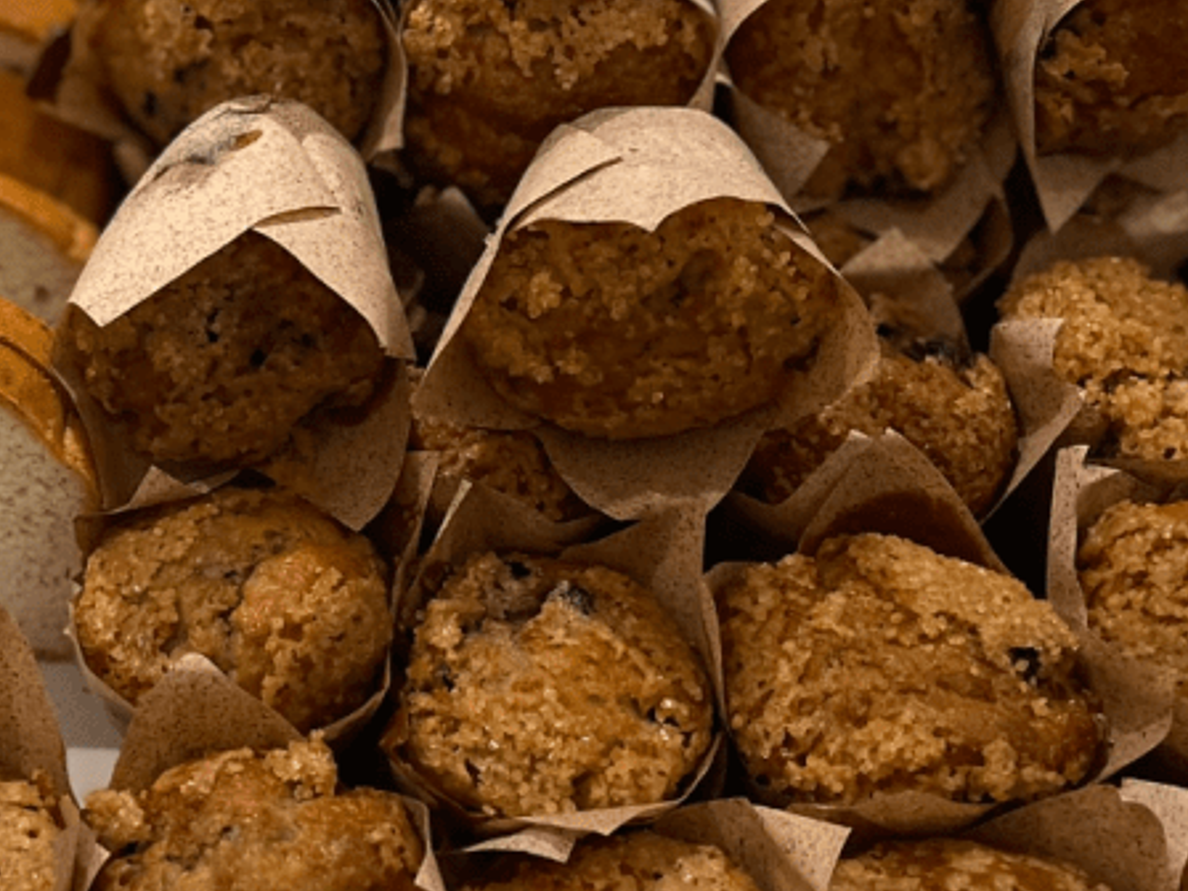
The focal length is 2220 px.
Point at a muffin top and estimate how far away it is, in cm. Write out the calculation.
Position in the image: (900, 677)
Edge pixels: (722, 643), (1096, 717)
Size in the image = sqrt((1096 - 722)^2 + (717 - 643)^2) = 381 px
Physical size ≈ 6.5 cm
Distance from the camera = focal length * physical size / size in the image = 2220 * 6.5 / 381 = 37.9 cm
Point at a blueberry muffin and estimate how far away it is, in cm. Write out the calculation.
Position in the image: (651, 319)
Edge pixels: (465, 338), (836, 300)
Size in the image = sqrt((836 - 465)^2 + (338 - 300)^2) = 373 px
Physical size ≈ 6.6 cm
Distance from the camera = focal length * physical size / size in the image = 2220 * 6.6 / 373 = 39.3 cm
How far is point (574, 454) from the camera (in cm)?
41.6
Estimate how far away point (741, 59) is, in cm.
43.3
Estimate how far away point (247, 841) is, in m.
0.363
